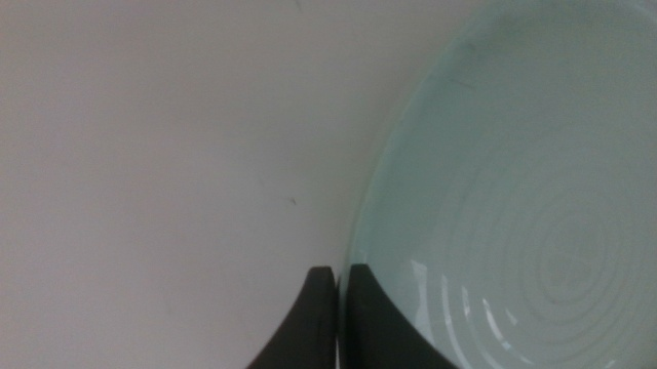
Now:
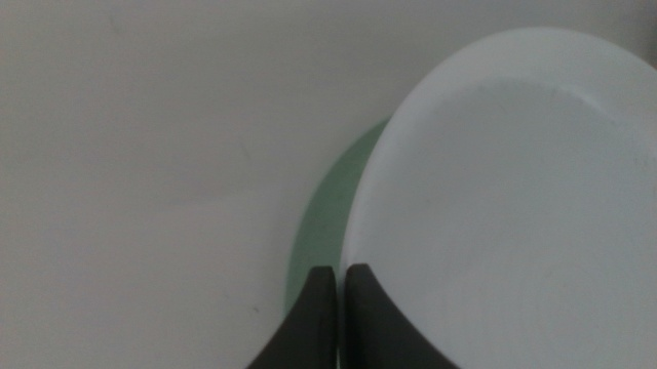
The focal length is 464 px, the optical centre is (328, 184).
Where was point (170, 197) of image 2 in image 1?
[194, 44]
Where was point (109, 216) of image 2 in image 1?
[115, 61]
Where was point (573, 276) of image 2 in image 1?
out of view
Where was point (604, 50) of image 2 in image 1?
out of view
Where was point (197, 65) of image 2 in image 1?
out of view
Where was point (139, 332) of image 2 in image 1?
[156, 207]
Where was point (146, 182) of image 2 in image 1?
[162, 20]
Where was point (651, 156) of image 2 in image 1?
out of view
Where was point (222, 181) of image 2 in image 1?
[259, 30]
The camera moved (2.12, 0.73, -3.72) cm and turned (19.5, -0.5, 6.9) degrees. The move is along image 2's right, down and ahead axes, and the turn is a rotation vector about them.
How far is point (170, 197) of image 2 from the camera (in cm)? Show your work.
Match in image 1: (194, 44)
Lens distortion: small
Without the rotation = (194, 44) rotated by (-19.5, 0.5, -6.9) degrees = (197, 222)
Parallax in x = 197 - 170 = 27 px
Pixels from centre = 197 - 328 = -131 px
Depth = (focal length × move right - pixels from centre × move ahead) / parallax = (464 × 2.12 - (-131) × (-3.72)) / 27 = (983.68 - 487.32) / 27 = 496.36 / 27 = 18.4 cm
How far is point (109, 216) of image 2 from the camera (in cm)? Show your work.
Match in image 1: (115, 61)
Lens distortion: small
Without the rotation = (115, 61) rotated by (-19.5, 0.5, -6.9) degrees = (121, 247)
Parallax in y = 247 - 216 = 31 px
Pixels from centre = 247 - 184 = 63 px
Depth = (focal length × move down - pixels from centre × move ahead) / parallax = (464 × 0.73 - 63 × (-3.72)) / 31 = (338.72 - (-234.36)) / 31 = 573.08 / 31 = 18.5 cm
